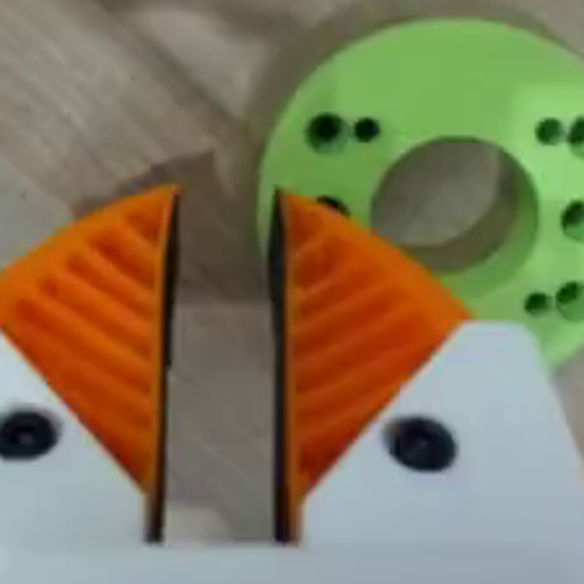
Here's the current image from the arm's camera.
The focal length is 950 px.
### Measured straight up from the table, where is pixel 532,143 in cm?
2.1 cm

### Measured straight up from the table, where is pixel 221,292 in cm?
0.0 cm

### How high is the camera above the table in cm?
23.8 cm

